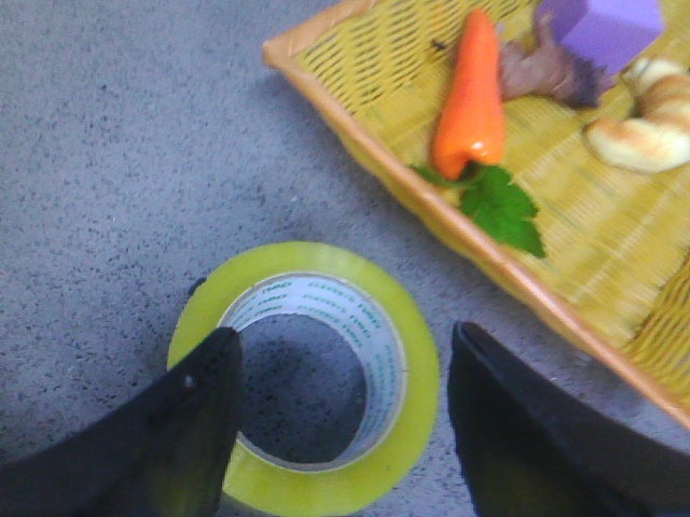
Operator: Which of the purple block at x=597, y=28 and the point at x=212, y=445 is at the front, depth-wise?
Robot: The point at x=212, y=445
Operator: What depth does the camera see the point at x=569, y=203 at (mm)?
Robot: 348 mm
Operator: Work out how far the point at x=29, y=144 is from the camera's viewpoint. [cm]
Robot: 27 cm
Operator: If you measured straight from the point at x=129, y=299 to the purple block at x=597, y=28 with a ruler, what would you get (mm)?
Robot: 347 mm
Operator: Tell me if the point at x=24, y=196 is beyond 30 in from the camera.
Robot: No
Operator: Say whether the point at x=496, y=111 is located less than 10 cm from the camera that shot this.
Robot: No
